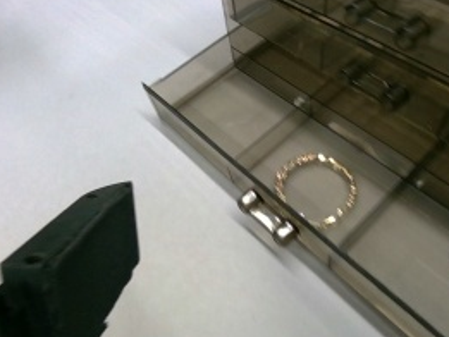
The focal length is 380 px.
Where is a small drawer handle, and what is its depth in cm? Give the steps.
Pixel: (252, 205)
Endpoints: (243, 196), (292, 240)
Size in pixels = sqrt((292 - 243)^2 + (240 - 196)^2) = 66 px
Real size ≈ 3.2 cm
Distance from the camera = focal length * real size / size in pixels = 380 * 3.2 / 66 = 18.4 cm
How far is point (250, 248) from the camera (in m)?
0.193
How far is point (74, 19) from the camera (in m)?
0.332
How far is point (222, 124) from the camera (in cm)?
24.2
